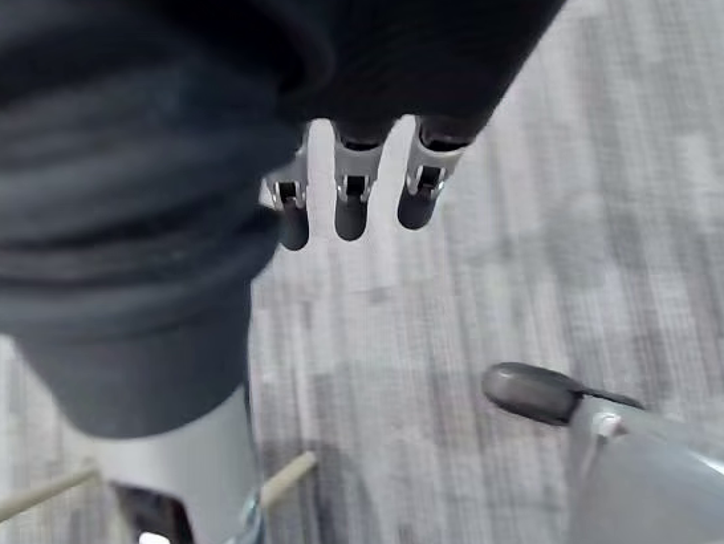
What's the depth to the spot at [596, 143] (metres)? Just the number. 0.583
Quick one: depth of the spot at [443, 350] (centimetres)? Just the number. 61.7
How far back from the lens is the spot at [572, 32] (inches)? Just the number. 23.9
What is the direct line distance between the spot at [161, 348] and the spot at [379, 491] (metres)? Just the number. 0.658
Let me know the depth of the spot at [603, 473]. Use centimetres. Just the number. 12.7
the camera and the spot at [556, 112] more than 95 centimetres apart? No
